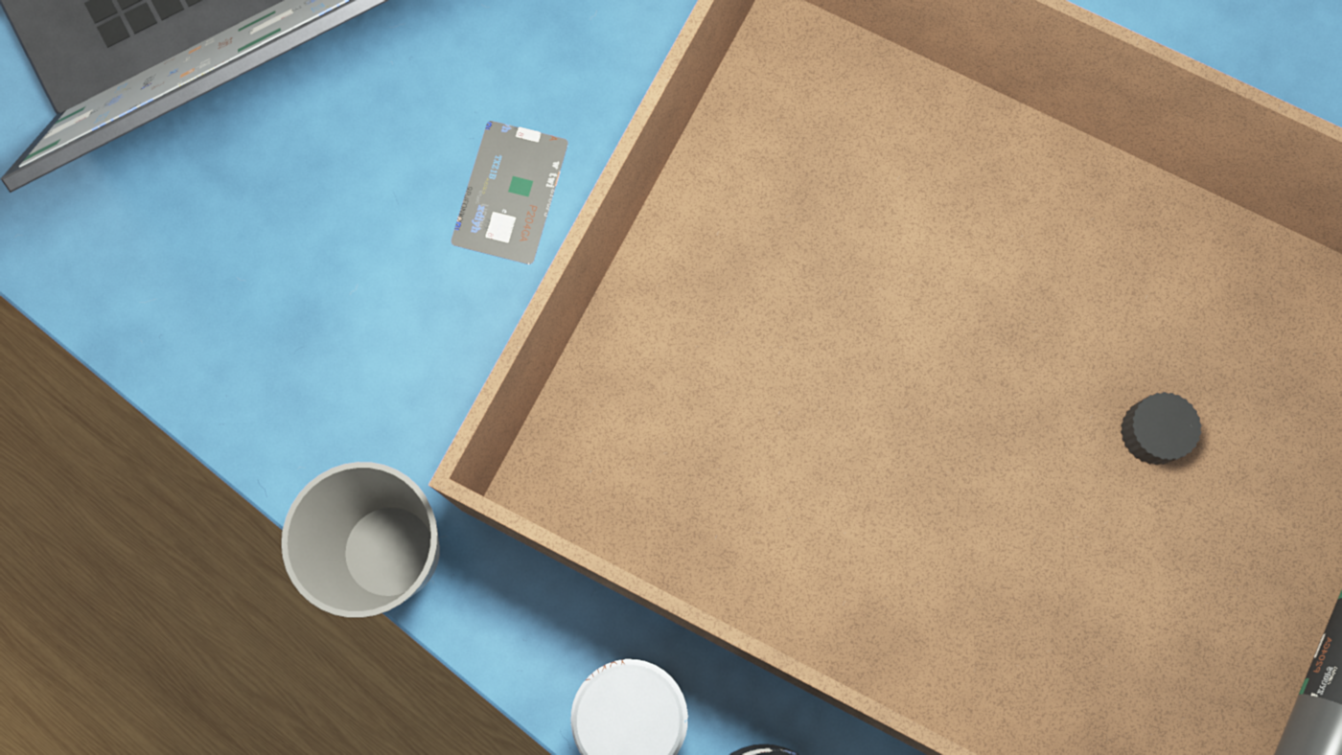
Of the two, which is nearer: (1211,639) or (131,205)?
(1211,639)

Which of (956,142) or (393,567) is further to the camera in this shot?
(956,142)

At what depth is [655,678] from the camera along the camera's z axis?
692mm

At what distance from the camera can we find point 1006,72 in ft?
2.797

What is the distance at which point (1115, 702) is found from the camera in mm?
801

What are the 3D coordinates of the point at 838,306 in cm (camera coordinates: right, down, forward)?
(10.3, -4.4, 85.1)

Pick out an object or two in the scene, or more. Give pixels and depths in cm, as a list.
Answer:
- cap (1161, 428): 81.2 cm
- jar (629, 711): 68.9 cm

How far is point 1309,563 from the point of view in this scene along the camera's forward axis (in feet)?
2.685

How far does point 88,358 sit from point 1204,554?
0.686 meters

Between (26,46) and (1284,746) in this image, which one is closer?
(1284,746)

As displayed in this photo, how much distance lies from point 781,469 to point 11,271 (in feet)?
1.619

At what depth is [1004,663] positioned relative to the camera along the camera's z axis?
2.644 ft

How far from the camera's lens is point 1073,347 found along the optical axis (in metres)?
0.845

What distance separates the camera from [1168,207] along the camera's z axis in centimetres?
86.4

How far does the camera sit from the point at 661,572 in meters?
0.816

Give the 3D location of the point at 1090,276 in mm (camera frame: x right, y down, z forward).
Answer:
(261, -63, 855)

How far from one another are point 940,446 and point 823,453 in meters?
0.071

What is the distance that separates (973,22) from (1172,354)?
0.236m
